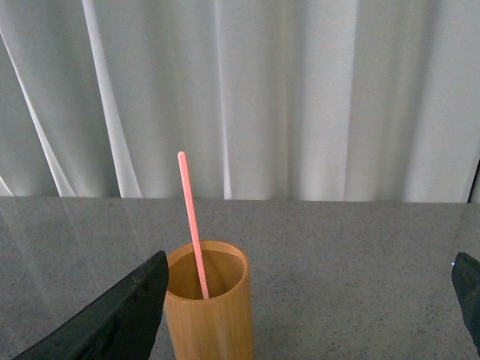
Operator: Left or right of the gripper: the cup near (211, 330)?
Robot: left
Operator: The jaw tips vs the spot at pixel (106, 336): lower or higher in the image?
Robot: higher
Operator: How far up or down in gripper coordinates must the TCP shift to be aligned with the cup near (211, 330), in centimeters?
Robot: down by 18.4
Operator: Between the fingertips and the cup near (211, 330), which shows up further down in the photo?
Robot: the cup near (211, 330)
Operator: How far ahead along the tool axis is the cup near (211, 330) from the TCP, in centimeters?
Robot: 11.4
